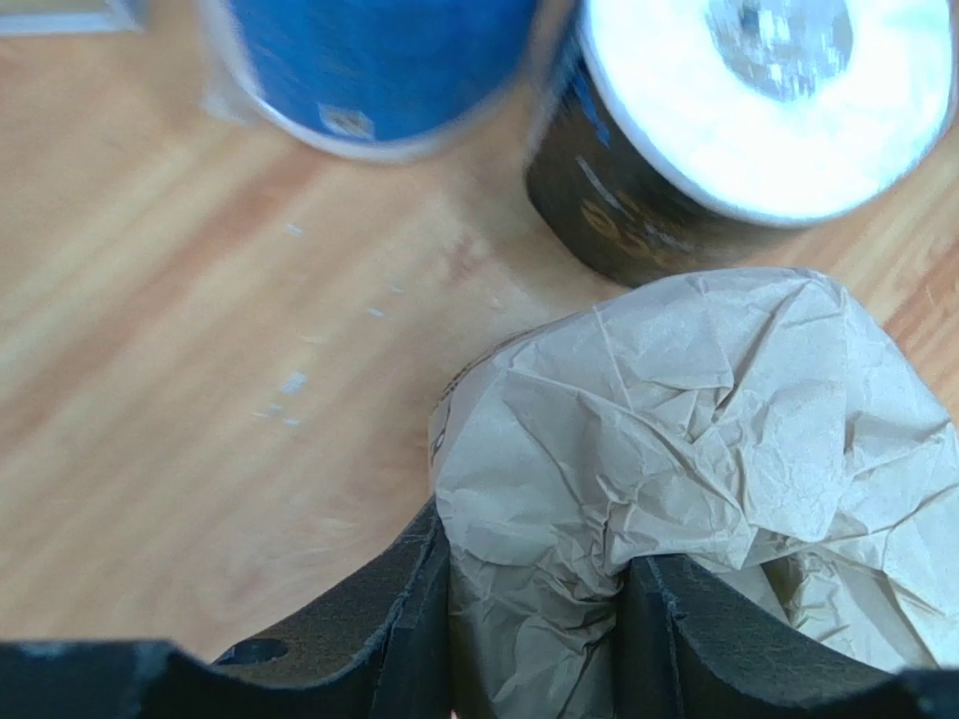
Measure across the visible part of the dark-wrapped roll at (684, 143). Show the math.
Physical size ≈ 11.5 cm
Edge pixels: (535, 143), (935, 143)
Size in pixels = 935 - 535 = 400 px
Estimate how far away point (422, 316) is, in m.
0.27
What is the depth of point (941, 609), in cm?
12.9
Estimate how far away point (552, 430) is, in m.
0.12
